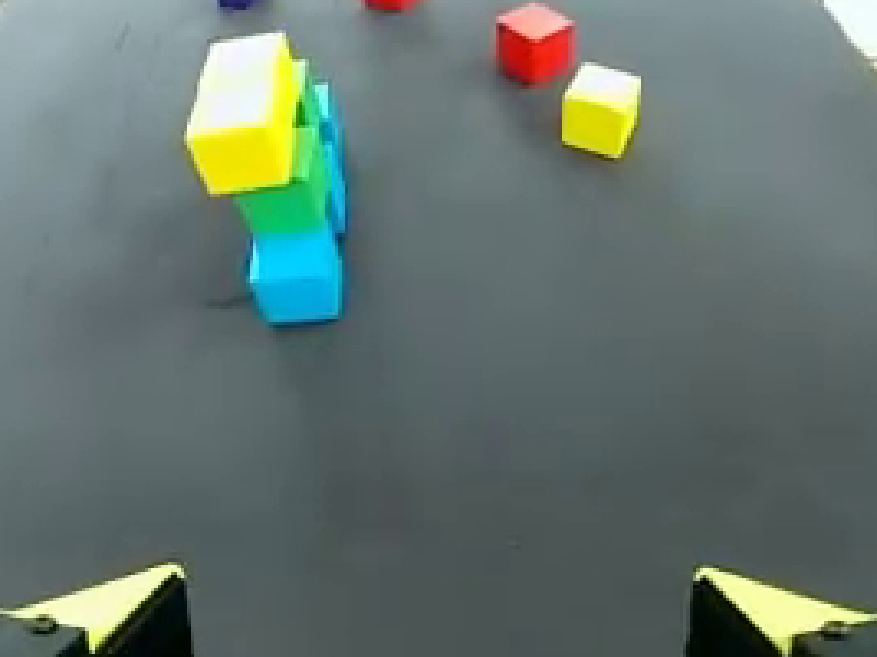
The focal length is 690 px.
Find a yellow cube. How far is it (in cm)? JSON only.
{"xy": [596, 123], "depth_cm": 31.0}
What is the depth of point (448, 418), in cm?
25.4
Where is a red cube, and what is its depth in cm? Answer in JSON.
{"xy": [540, 41], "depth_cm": 33.5}
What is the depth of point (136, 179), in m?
0.346
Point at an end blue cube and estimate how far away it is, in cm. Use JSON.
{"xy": [297, 271], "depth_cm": 26.1}
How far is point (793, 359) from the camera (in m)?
0.255
